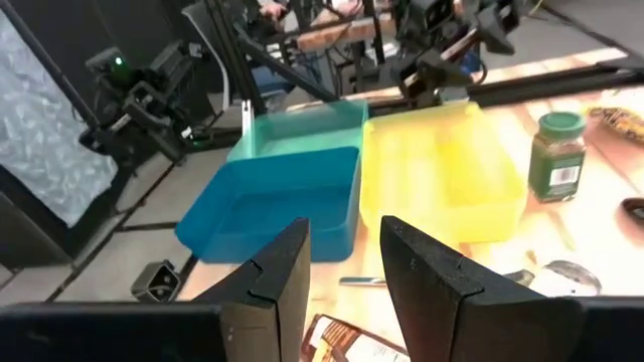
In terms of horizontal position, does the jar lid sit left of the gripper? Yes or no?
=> No.
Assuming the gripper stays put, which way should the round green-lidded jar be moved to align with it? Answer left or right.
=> left
